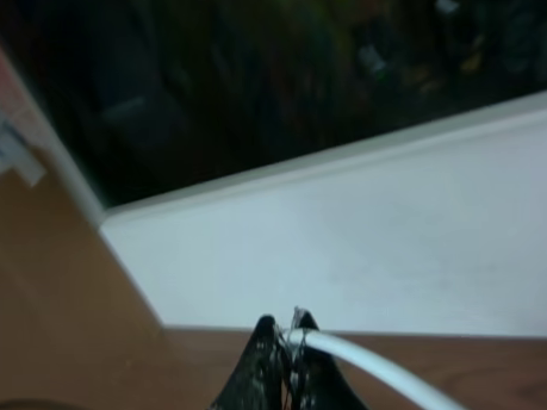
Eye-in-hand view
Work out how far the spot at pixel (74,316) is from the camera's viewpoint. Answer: 96.7 centimetres
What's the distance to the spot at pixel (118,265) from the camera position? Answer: 108.6 centimetres
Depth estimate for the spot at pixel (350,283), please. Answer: 73.7 centimetres
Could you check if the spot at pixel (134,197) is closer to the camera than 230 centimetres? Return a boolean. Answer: true
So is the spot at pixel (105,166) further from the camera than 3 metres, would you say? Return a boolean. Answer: false
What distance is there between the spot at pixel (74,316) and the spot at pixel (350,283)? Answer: 69.9 centimetres
